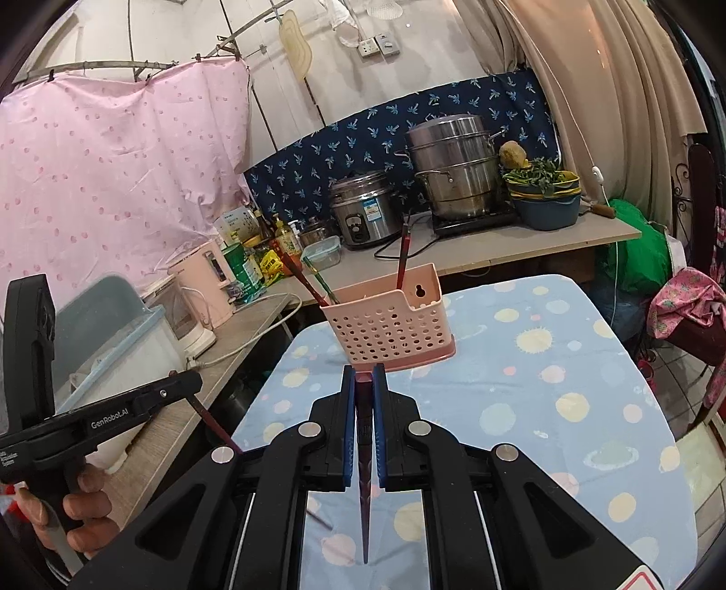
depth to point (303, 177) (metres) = 1.20
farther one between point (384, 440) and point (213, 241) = point (213, 241)
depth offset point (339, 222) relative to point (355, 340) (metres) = 0.54
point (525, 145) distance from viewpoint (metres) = 0.84
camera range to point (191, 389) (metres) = 0.17
